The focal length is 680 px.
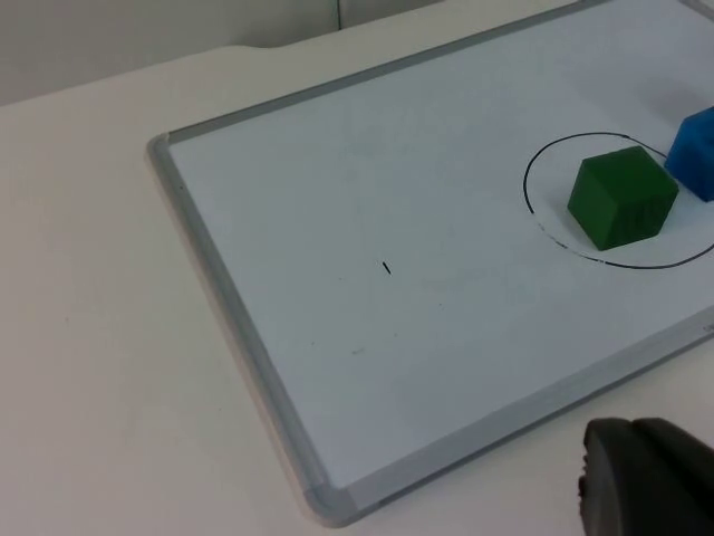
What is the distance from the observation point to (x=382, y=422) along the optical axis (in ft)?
1.399

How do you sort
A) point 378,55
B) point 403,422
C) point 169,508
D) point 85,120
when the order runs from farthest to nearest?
point 378,55, point 85,120, point 403,422, point 169,508

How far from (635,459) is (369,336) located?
0.371 meters

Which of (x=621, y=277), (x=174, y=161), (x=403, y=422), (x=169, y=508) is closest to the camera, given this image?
(x=169, y=508)

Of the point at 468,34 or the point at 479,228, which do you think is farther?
the point at 468,34

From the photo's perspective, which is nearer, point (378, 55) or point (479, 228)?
point (479, 228)

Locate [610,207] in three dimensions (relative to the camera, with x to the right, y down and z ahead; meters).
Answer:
(0.174, -0.051, 0.480)

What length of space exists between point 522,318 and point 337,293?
132mm

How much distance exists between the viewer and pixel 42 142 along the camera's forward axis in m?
0.627

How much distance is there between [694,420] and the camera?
16.65 inches

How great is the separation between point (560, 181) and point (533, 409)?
216 mm

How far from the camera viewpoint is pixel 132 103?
66.2 cm

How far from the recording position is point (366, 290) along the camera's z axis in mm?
495

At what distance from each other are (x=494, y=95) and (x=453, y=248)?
20.1 centimetres

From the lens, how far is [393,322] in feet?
1.562

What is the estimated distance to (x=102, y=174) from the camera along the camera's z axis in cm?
59.5

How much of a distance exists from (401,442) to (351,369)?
6.2 centimetres

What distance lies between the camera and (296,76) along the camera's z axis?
68.5 centimetres

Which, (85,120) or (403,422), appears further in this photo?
(85,120)

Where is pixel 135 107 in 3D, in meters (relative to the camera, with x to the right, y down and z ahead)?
(-0.215, -0.165, 0.658)

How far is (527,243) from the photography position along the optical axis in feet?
1.700

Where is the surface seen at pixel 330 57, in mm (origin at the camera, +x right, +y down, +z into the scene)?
(-31, -228, 705)

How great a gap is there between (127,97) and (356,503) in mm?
467
